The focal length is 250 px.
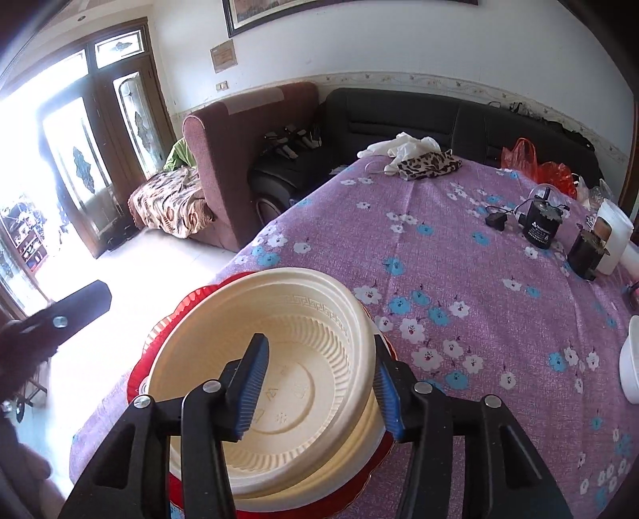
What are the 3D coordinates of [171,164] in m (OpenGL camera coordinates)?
(-1.456, 1.127, -1.993)

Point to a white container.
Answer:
(616, 232)

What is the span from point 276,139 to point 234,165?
260 millimetres

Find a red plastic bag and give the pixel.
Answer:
(552, 169)

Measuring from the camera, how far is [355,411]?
86 mm

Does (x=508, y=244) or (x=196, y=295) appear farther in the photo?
(x=508, y=244)

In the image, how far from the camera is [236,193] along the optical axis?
3.984ft

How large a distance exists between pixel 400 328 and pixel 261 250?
7.16 inches

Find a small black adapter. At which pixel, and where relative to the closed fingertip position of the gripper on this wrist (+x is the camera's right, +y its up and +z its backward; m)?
[493, 221], offset (0.262, 0.116, -0.157)

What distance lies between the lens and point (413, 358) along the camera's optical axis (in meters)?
0.189

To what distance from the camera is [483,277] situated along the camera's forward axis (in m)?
0.233

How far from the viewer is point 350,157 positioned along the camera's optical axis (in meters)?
1.329

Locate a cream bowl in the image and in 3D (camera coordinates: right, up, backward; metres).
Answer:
[299, 373], at (-0.010, -0.065, -0.154)

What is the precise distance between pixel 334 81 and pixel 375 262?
1702mm

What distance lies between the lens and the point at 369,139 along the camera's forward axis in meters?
1.244

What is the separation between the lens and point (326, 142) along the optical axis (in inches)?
53.81

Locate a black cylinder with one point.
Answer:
(538, 229)

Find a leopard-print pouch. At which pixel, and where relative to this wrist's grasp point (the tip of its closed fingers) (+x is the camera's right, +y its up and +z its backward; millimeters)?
(429, 163), offset (225, 258, -285)

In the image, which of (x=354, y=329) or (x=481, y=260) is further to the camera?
(x=481, y=260)

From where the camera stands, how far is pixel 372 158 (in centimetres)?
48.0

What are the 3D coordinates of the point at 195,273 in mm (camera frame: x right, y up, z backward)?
(-781, 11, -1471)

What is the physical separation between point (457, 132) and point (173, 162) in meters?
2.418

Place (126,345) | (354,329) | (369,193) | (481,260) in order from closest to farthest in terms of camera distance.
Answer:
(354,329) < (481,260) < (369,193) < (126,345)
